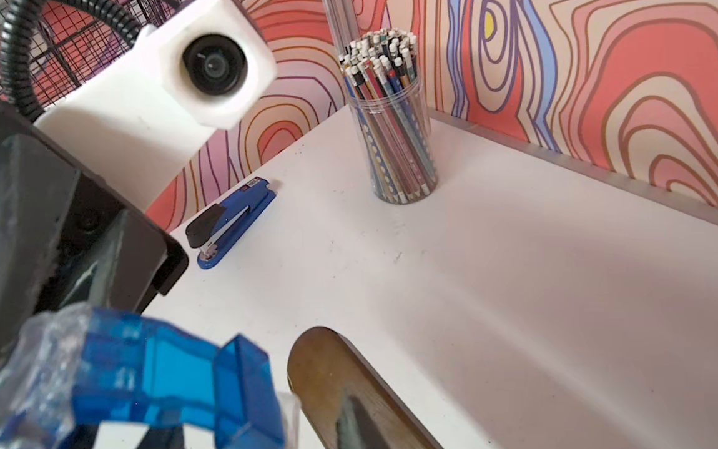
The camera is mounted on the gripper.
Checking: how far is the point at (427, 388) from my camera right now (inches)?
16.2 in

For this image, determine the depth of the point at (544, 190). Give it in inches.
21.0 in

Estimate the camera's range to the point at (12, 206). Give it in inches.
3.4 in

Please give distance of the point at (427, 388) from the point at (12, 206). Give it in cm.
37.9 cm

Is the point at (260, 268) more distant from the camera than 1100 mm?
nope

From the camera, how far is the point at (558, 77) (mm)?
535 mm

